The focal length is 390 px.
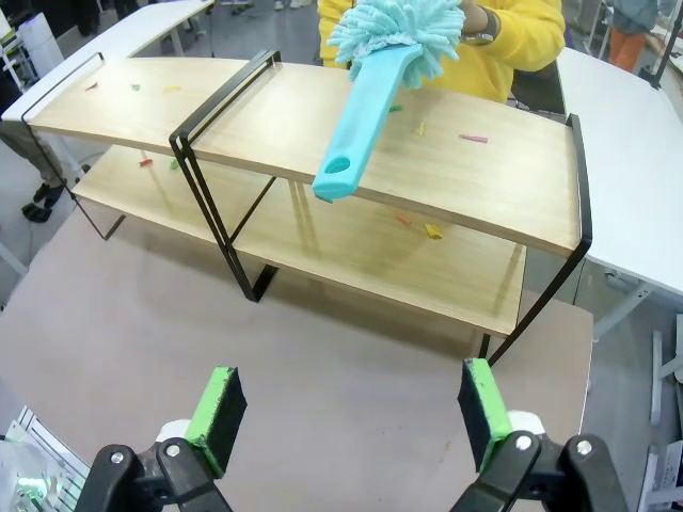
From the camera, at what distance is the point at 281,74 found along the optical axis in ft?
1.480

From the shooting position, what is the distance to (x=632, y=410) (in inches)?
50.35

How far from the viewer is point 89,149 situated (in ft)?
6.335

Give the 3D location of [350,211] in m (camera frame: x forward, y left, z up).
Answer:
(0.555, -0.014, 0.075)

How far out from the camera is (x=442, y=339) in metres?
0.610

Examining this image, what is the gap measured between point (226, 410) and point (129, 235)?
0.786 meters

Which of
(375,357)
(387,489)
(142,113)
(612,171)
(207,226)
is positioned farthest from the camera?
(612,171)

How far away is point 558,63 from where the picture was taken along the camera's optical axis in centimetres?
116.8

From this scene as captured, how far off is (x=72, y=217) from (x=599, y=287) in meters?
2.127

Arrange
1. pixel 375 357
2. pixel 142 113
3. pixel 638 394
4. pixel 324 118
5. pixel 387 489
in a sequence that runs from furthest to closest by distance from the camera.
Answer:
pixel 638 394 → pixel 375 357 → pixel 387 489 → pixel 142 113 → pixel 324 118

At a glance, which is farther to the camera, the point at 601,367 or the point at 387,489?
the point at 601,367

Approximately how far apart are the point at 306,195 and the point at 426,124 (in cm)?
24.5

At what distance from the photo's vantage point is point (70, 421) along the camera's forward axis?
53.6cm

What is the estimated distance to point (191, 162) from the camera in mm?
394

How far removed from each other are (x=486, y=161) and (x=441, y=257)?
178mm

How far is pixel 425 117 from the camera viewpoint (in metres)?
0.392

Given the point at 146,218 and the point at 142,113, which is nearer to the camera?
the point at 142,113

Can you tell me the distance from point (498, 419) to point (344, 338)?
0.534 metres

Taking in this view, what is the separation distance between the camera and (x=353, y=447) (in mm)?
524

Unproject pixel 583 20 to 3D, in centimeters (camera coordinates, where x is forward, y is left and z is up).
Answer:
(325.6, -287.6, 288.6)

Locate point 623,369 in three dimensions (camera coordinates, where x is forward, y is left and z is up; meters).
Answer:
(1.389, -1.303, -0.488)

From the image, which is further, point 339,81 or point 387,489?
point 387,489

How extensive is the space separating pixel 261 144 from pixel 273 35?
3.504m
